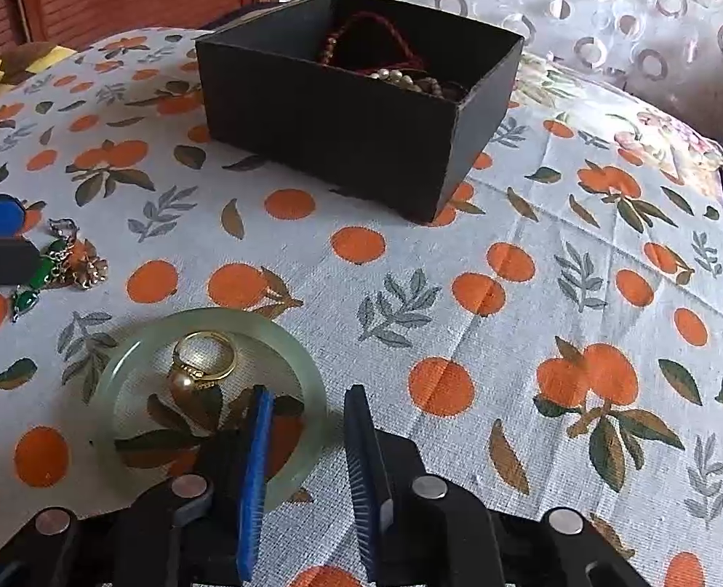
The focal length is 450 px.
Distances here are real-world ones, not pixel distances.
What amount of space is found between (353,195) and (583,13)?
6.362 feet

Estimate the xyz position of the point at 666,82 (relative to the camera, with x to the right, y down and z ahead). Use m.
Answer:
(1.352, -0.888, 1.445)

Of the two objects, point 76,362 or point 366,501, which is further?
point 76,362

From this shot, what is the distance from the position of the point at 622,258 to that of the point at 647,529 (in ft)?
0.400

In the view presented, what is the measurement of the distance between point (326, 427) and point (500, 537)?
6.5 cm

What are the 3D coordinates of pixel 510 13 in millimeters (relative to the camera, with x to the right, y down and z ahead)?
(687, -1201, 1598)

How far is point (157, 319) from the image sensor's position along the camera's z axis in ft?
0.469

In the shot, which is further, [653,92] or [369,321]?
[653,92]

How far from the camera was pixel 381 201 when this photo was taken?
0.612 ft

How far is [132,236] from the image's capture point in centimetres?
16.7

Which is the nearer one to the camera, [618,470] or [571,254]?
[618,470]

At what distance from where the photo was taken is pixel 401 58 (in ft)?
0.818

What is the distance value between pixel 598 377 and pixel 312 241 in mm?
120

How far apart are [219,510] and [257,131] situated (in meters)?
0.169

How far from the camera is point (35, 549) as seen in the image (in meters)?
0.050

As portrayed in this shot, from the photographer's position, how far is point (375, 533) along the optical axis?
7.2 centimetres

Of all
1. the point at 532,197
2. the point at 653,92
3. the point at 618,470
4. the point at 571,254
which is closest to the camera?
the point at 618,470

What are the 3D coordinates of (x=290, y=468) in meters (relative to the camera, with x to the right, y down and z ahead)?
(-0.019, 0.048, 0.116)

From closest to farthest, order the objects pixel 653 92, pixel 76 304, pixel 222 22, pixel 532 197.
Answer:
pixel 76 304 < pixel 532 197 < pixel 222 22 < pixel 653 92

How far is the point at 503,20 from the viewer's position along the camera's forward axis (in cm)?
163.7

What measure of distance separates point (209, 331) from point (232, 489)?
0.244 feet

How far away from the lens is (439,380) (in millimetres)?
139

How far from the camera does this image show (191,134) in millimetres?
218
